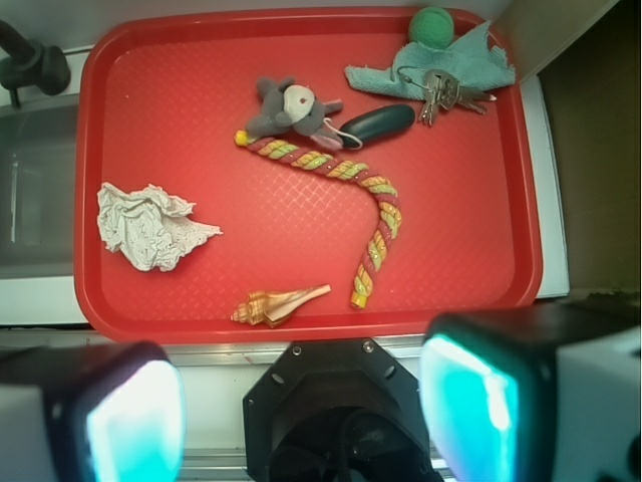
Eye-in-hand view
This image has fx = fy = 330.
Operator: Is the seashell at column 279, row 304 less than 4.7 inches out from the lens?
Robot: nope
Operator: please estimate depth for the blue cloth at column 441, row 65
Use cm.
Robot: The blue cloth at column 441, row 65 appears at a camera distance of 30.3 centimetres.
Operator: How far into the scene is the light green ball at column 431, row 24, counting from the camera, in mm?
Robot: From the viewpoint of this photo, the light green ball at column 431, row 24 is 287 millimetres away.
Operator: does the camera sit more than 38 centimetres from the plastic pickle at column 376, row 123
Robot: nope
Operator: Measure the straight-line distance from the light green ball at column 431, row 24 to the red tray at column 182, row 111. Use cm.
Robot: Measured in 3D, the distance from the light green ball at column 431, row 24 to the red tray at column 182, row 111 is 24.5 centimetres.
